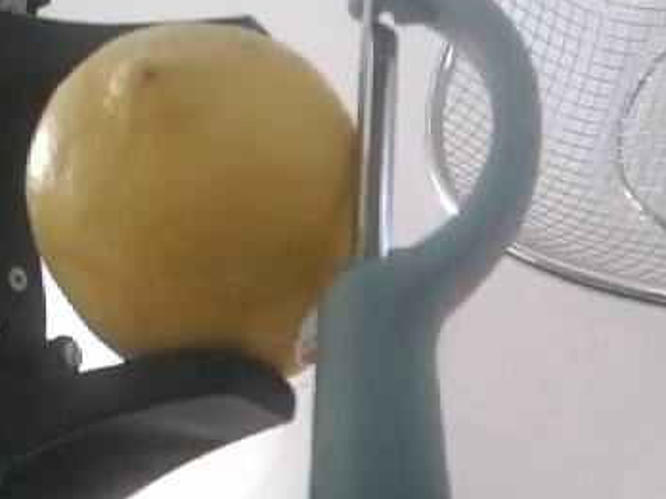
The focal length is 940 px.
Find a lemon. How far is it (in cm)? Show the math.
Location: (192, 159)
Edge pixels: (28, 172), (353, 210)
Size in pixels = sqrt((353 - 28)**2 + (210 - 172)**2) = 327 px
Actual size ~ 5.1 cm
Distance = focal length * actual size / size in pixels = 940 * 5.1 / 327 = 14.7 cm
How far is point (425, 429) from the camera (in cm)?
11.0
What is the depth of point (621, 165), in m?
0.367
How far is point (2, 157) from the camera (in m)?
0.205
